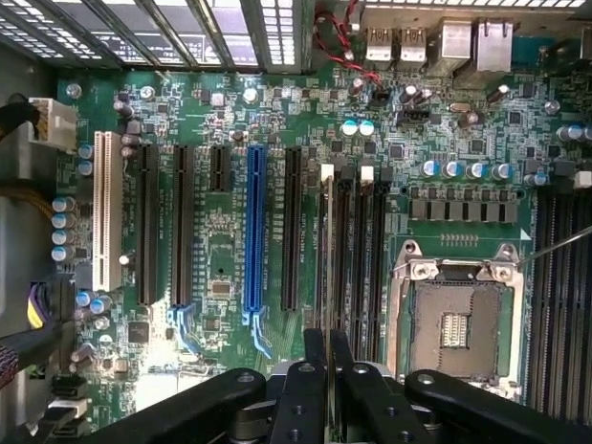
viewer distance to the spot at (541,38) ... 19.8 cm
nearest pick (the spot at (160,6), the spot at (591,329)) ... the spot at (160,6)
the spot at (308,251) camera range ... 21.4 cm
the spot at (12,195) camera depth ... 18.8 cm
distance from camera to the spot at (426,258) ... 21.3 cm
